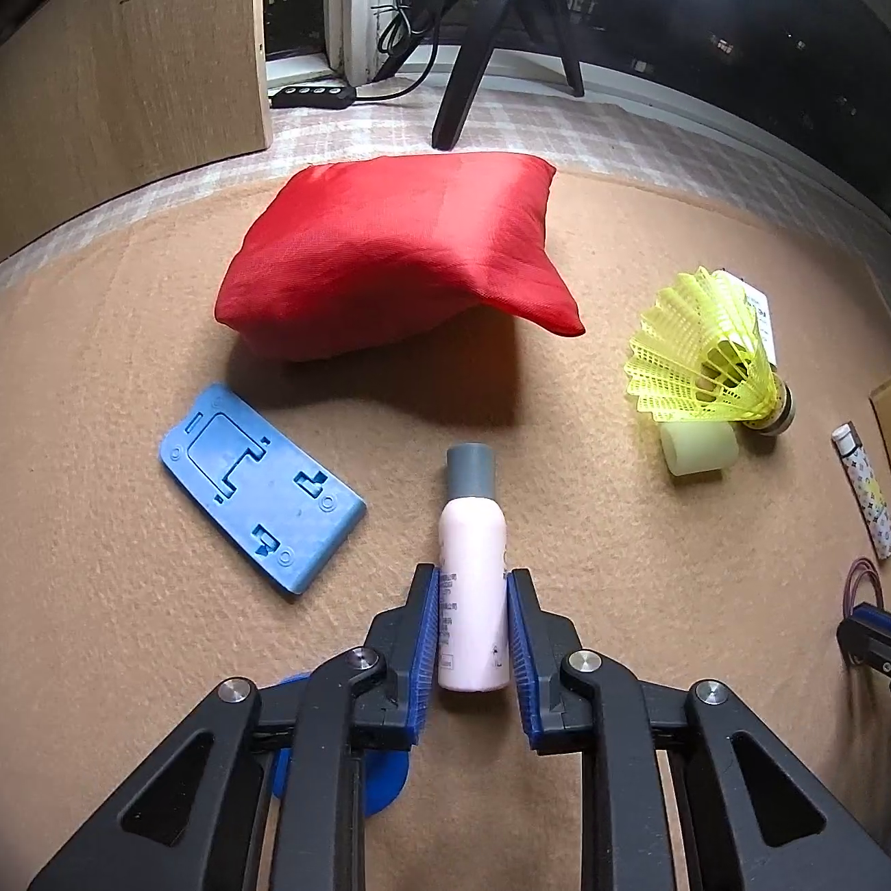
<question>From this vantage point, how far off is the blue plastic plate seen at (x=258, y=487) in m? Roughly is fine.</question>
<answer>About 0.12m.</answer>
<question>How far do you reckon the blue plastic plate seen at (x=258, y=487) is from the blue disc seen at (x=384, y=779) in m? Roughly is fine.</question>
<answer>About 0.10m.</answer>
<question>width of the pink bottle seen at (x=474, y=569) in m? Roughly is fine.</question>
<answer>About 0.02m.</answer>
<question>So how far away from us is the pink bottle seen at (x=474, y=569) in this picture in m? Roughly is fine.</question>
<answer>About 0.11m.</answer>
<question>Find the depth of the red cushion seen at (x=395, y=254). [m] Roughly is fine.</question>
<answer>About 0.10m.</answer>
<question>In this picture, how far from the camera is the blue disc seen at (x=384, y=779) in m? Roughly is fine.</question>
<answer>About 0.09m.</answer>
